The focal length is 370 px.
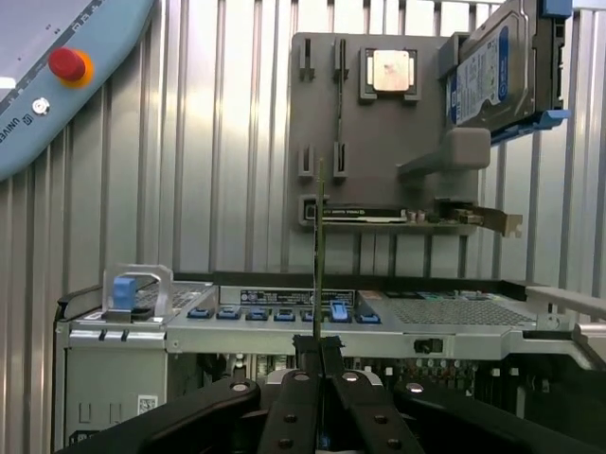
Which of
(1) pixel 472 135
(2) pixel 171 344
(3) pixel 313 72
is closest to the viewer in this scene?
(2) pixel 171 344

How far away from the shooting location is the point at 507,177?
1.376 feet

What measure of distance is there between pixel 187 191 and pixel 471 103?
0.30m

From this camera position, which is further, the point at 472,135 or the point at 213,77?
the point at 213,77

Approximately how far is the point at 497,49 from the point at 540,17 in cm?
4.4

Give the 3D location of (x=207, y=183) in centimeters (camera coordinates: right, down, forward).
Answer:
(-10.3, -5.2, 40.7)

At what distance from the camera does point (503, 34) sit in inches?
11.58

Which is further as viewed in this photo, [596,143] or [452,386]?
[596,143]

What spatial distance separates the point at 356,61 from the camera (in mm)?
400

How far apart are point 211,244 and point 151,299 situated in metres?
0.12

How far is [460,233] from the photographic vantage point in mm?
416

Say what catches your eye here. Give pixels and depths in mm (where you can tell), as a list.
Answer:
- red button [67,65]: 346 mm
- ram [320,245]

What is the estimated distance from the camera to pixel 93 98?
400mm

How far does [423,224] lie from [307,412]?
0.891ft

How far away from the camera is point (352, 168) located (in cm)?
40.3

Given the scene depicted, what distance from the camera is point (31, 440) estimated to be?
1.335 ft

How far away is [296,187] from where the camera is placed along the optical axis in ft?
1.33

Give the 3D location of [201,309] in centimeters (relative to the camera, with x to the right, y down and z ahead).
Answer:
(-7.5, 5.8, 27.5)
